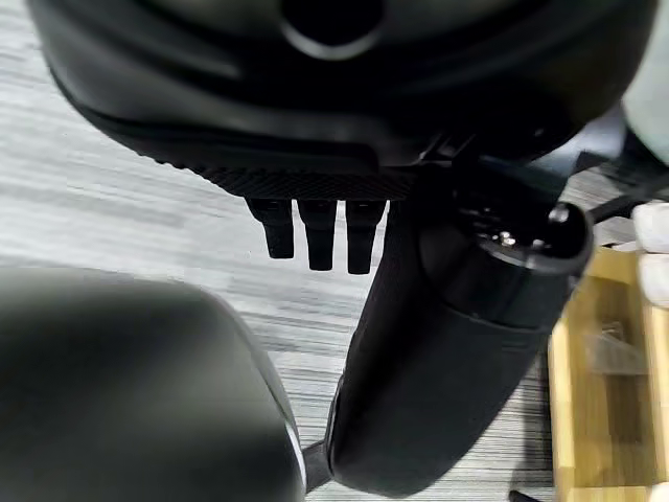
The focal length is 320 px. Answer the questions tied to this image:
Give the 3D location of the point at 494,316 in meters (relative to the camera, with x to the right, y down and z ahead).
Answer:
(0.024, 0.009, 0.053)

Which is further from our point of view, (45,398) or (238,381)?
(238,381)

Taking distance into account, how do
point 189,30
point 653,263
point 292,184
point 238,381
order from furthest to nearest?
point 653,263 → point 238,381 → point 292,184 → point 189,30

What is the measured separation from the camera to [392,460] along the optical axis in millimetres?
79

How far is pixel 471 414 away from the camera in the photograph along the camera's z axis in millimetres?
67

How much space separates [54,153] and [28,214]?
114mm

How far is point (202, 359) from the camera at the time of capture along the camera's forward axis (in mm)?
125

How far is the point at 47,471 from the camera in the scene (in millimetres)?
81

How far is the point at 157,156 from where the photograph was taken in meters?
0.064

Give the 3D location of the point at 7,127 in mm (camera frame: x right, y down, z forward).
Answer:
(-574, -227, 519)

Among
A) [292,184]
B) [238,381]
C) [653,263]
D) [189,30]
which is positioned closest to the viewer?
[189,30]

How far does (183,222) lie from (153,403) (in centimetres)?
53.5

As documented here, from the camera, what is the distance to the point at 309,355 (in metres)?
0.585

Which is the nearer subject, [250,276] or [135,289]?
[135,289]

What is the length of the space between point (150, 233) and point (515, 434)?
0.828 m

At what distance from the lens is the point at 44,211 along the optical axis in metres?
0.510

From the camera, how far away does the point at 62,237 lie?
20.05 inches

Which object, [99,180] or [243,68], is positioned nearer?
[243,68]

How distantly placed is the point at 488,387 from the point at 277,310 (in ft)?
1.805

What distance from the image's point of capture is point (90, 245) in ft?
1.702

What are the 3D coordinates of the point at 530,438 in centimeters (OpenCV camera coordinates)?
(39.2, 38.2, 68.9)

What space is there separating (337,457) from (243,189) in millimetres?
75

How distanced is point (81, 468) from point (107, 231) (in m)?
0.567
